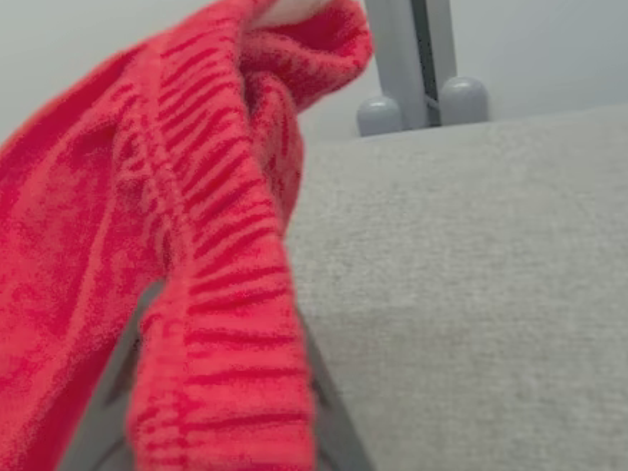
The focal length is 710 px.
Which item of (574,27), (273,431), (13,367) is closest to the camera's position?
(273,431)

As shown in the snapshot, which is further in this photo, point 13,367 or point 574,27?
point 574,27

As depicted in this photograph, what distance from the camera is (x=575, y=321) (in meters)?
0.212

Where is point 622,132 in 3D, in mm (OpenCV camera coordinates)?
(125, -42, 306)

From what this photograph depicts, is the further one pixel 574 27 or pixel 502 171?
pixel 574 27

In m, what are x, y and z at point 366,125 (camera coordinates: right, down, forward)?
(0.044, -0.098, 0.638)

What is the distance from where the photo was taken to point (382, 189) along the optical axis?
0.988 feet

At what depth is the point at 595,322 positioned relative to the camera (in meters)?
0.210

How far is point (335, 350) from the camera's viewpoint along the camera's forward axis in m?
0.220

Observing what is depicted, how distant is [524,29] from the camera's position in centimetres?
59.2

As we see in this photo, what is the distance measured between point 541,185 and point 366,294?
0.086 metres

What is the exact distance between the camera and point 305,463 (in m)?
0.070

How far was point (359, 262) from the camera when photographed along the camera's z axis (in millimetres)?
255

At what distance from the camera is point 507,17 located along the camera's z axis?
0.589 meters

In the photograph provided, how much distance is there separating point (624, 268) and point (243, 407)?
18.3cm

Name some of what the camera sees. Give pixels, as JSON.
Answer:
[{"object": "elastic waistband", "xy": [229, 357]}]

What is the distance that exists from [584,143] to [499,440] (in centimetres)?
16.2

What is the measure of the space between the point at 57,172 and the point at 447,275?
0.157 metres
